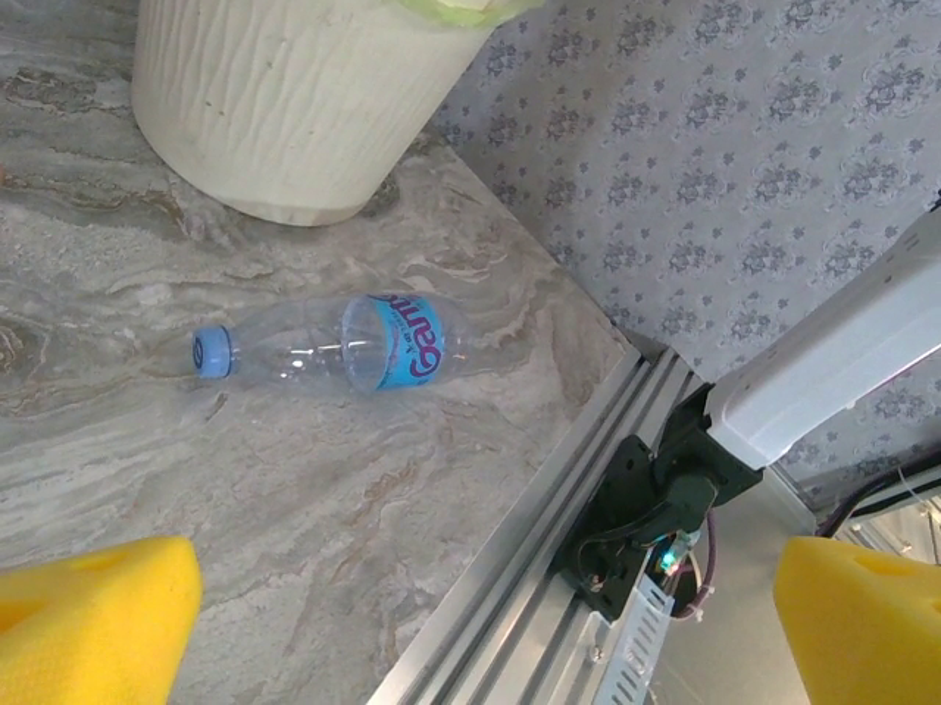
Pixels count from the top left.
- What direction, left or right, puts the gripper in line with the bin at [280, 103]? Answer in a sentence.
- In the photo, the bin at [280, 103] is found to the left of the gripper.
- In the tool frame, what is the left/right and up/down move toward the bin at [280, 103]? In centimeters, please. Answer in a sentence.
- In the gripper frame, pointing the fingers straight at the bin at [280, 103] calls for a shift of 14.1 cm to the left and 5.7 cm up.
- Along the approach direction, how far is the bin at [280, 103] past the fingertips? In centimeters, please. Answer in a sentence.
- The remaining forward travel before the fingers are even with the bin at [280, 103] is 35.8 cm.
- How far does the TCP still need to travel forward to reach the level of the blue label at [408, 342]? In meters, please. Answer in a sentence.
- Only counting the approach direction, the blue label at [408, 342] is forward of the fingertip plane by 0.300 m.
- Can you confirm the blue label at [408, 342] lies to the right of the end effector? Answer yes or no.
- No
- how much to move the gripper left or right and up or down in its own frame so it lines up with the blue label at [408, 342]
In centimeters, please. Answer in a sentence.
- Aligning the claw with the blue label at [408, 342] in the end effector's frame takes 5.4 cm to the left and 9.7 cm down.
